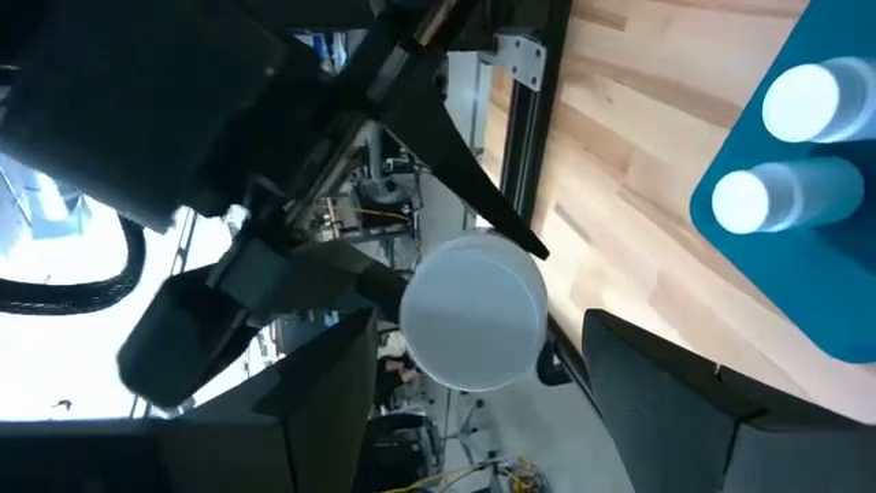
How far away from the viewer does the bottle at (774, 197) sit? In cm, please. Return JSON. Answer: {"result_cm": 23.4}
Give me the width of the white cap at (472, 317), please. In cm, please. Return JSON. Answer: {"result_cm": 3.6}
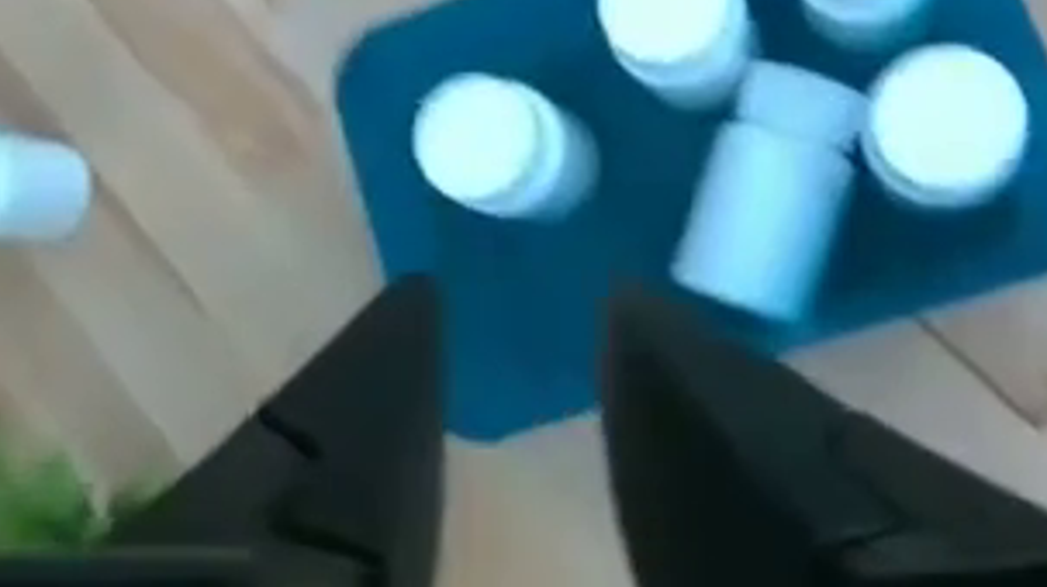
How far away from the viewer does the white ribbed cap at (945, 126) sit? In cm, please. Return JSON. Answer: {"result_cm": 27.4}
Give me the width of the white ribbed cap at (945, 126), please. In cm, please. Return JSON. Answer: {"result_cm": 3.6}
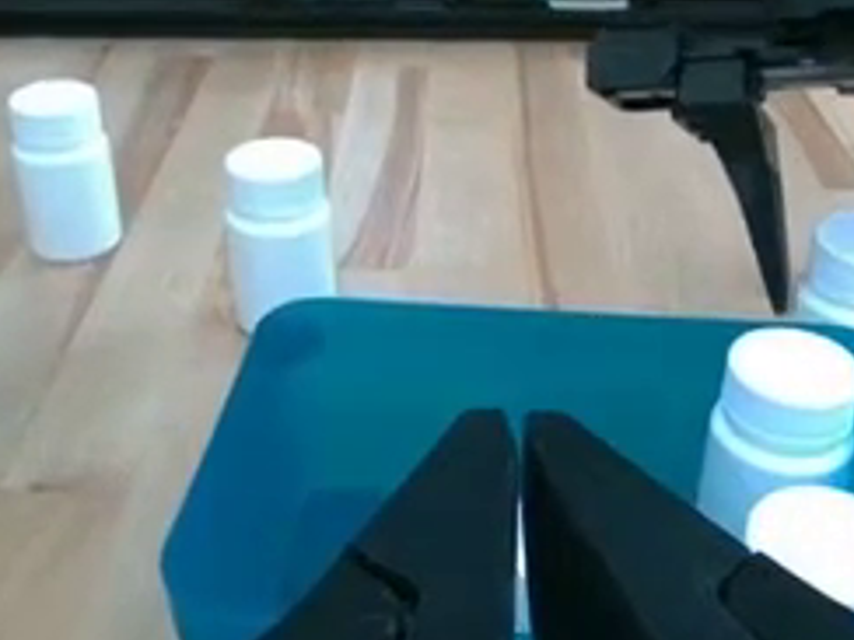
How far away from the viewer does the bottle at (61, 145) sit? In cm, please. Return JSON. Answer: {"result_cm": 46.9}
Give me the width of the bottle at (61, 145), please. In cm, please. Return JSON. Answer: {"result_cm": 3.7}
